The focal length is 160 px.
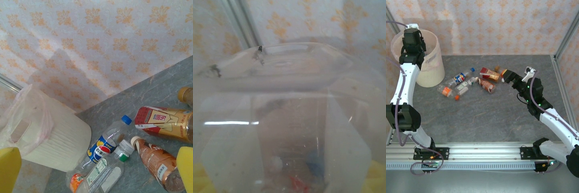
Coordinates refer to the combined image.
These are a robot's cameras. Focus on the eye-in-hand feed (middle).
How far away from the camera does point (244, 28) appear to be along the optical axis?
0.346 m

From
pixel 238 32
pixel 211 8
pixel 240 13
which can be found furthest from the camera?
pixel 238 32

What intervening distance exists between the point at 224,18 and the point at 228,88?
0.160 m

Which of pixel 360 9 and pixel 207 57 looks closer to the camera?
pixel 360 9

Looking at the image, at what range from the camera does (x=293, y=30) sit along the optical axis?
0.338 m

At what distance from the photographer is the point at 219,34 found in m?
0.314

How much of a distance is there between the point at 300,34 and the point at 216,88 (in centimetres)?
20.3

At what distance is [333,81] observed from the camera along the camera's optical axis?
254 mm

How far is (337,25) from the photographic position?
0.978 ft

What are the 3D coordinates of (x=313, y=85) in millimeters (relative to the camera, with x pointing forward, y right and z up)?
(255, 39, 17)

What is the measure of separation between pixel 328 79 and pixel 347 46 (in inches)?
4.31

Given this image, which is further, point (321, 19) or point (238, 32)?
point (238, 32)

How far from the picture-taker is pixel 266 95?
253 millimetres

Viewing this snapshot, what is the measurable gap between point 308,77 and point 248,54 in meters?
0.159

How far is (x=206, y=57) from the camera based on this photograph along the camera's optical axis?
0.963 feet

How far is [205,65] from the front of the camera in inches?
11.55

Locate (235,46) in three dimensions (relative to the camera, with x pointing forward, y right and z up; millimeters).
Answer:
(353, -123, 112)
